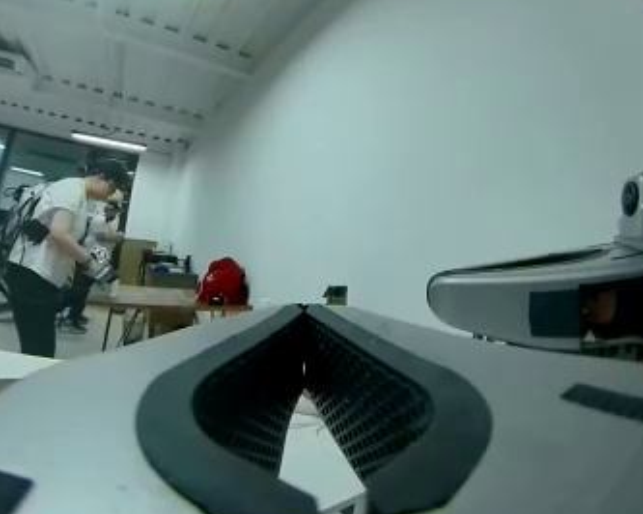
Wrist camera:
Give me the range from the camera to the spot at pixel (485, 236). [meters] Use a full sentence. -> The z-distance from the camera to the spot at pixel (485, 236) is 0.794 meters.
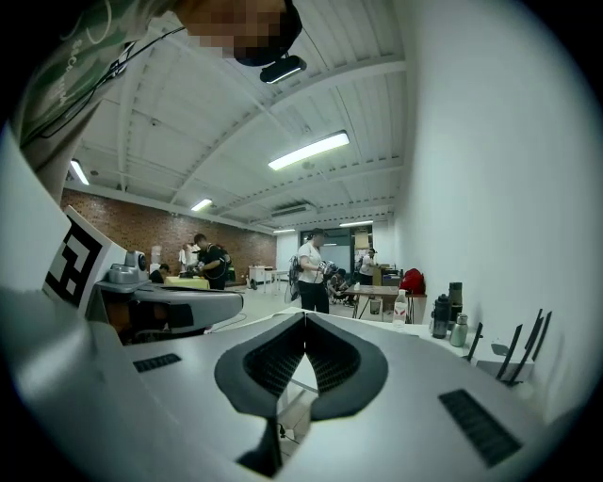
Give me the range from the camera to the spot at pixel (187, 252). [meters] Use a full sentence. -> The z-distance from the camera to the spot at pixel (187, 252) is 3.472 meters.
